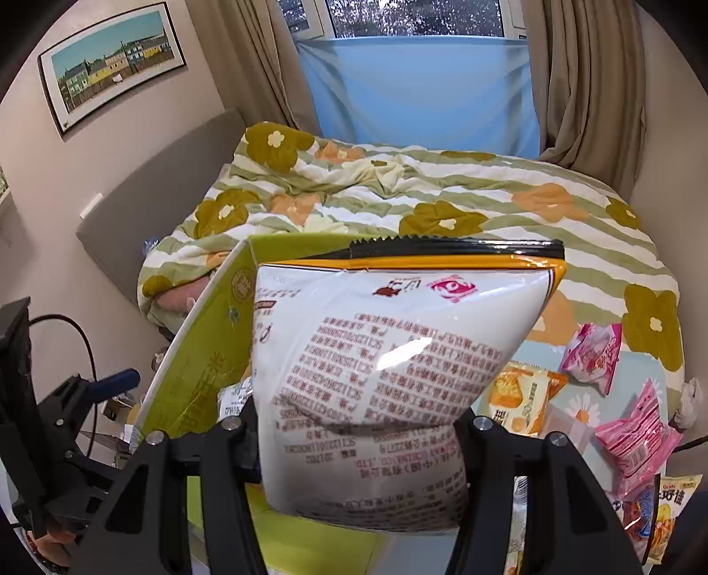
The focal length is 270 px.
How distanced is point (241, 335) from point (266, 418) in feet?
0.95

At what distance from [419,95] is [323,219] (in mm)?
883

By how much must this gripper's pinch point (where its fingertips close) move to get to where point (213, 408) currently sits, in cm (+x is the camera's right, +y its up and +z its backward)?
(-17.3, -9.4, -15.3)

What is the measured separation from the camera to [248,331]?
0.34 meters

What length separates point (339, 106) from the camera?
1.19 m

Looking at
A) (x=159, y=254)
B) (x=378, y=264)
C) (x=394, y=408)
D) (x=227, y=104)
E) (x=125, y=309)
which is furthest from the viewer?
(x=227, y=104)

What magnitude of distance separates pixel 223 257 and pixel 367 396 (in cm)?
78.5

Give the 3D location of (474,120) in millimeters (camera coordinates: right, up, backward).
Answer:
(593, 899, -1028)

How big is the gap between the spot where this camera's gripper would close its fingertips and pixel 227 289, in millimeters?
233

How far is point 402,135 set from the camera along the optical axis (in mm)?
1220

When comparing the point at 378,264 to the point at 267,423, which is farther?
the point at 378,264

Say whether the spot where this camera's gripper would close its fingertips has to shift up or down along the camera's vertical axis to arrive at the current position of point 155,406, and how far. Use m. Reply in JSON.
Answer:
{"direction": "down", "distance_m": 0.069}

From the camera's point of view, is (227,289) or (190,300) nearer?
(227,289)

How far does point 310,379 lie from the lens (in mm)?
66

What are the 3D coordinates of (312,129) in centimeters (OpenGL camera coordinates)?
(-22.0, 89.6, -119.4)

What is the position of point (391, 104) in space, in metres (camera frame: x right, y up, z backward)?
(0.187, 1.005, -1.104)

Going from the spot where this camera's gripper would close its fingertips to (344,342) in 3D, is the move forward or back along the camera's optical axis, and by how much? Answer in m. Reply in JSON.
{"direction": "back", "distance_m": 0.060}

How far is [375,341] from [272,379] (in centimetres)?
2.9

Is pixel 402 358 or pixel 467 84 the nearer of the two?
pixel 402 358

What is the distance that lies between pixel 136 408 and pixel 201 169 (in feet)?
3.48

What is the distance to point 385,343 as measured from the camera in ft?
0.22

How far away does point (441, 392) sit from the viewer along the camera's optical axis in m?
0.06

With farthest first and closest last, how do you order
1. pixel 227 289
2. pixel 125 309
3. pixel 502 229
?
pixel 125 309 > pixel 502 229 > pixel 227 289

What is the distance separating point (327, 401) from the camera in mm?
63

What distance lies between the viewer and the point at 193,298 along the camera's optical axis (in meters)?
0.69

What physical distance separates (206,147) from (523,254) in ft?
4.63

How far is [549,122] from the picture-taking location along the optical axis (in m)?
0.74
